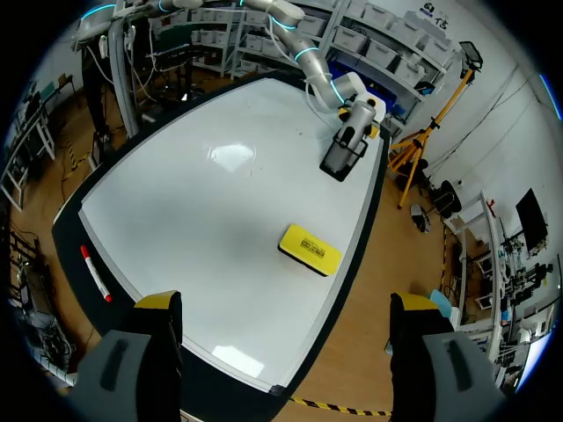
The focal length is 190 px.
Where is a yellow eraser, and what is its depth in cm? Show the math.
Pixel: (313, 252)
Opposite edges: (284, 235), (337, 266)
Apparent size = √((337 − 284)² + (266 − 235)²) = 61 px
Physical size ≈ 10.9 cm
Distance from the camera = focal length × physical size / apparent size = 190 × 10.9 / 61 = 34.0 cm
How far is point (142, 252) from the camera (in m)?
0.254
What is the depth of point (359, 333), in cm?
99.6
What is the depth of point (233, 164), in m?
0.392
